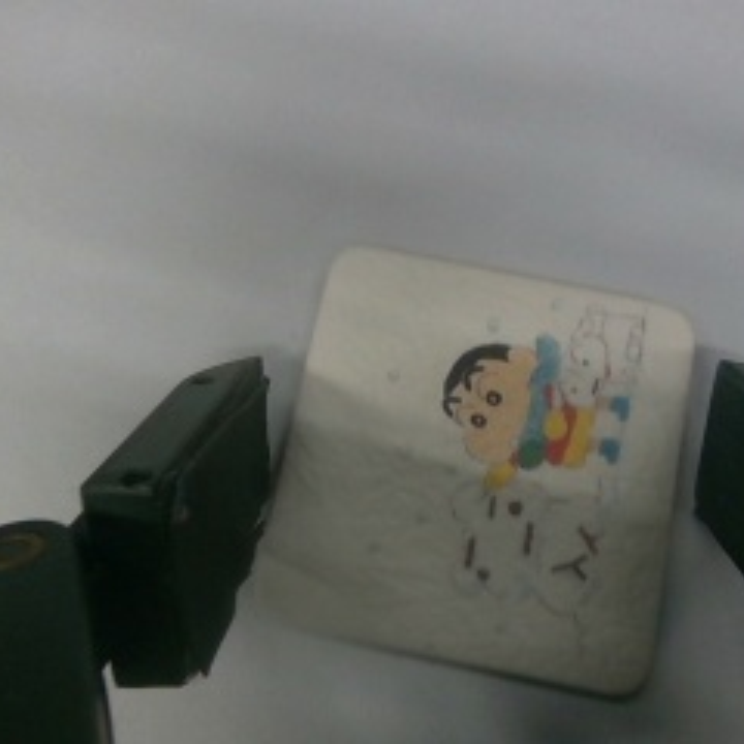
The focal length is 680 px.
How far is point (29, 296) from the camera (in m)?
0.111
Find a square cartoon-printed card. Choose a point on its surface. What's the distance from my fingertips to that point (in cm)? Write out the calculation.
Where the fingertips would meet: at (470, 411), depth ≈ 11.2 cm
Square cartoon-printed card: at (466, 537), depth ≈ 10.0 cm
Forward = object depth − fingertip depth = 10.0 − 11.2 = -1.2 cm
Right of the fingertips ≈ -0.2 cm
Down from the fingertips ≈ 1.8 cm
Total distance = √(forward² + right² + down²) = √((-1.2)² + (-0.2)² + 1.8²) = 2.2 cm
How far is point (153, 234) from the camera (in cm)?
11.3
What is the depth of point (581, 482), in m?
0.101
